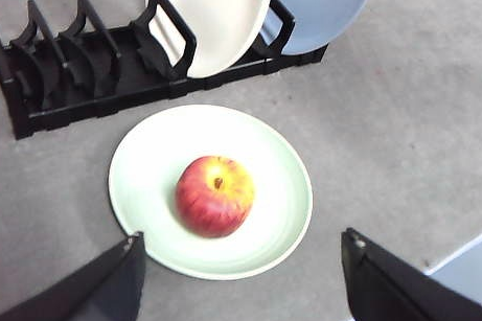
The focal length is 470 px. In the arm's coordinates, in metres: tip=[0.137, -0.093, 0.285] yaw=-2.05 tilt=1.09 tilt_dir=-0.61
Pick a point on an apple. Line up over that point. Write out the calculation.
Apple: pixel (213, 188)
Going straight down, the gripper lands: below the image
Offset right in the image: about 0.025 m
Offset up in the image: about 0.176 m
Image right, in the arm's axes = (cos(yaw), sin(yaw)) = (cos(-2.05), sin(-2.05)) = (-0.461, -0.887)
Image up, in the arm's axes = (-sin(yaw), cos(yaw)) = (0.887, -0.461)
Move = offset right * image right + offset up * image up = 0.025 * (-0.461, -0.887) + 0.176 * (0.887, -0.461) = (0.145, -0.103) m
New position = tip + move = (0.137, -0.093) + (0.145, -0.103) = (0.282, -0.196) m
Length of the move = sqrt(0.145^2 + (-0.103)^2) = 0.178 m
Lined up already (within 0.02 m)? 0.178 >= 0.02, so no
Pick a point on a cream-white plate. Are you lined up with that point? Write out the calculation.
Cream-white plate: pixel (151, 157)
Going straight down, the gripper lands: below the image
Offset right in the image: about -0.033 m
Offset up in the image: about 0.246 m
Image right, in the arm's axes = (cos(yaw), sin(yaw)) = (cos(-2.05), sin(-2.05)) = (-0.461, -0.887)
Image up, in the arm's axes = (-sin(yaw), cos(yaw)) = (0.887, -0.461)
Move = offset right * image right + offset up * image up = -0.033 * (-0.461, -0.887) + 0.246 * (0.887, -0.461) = (0.233, -0.084) m
New position = tip + move = (0.137, -0.093) + (0.233, -0.084) = (0.370, -0.177) m
Length of the move = sqrt(0.233^2 + (-0.084)^2) = 0.248 m
Lined up (within 0.02 m)? 0.248 >= 0.02, so no
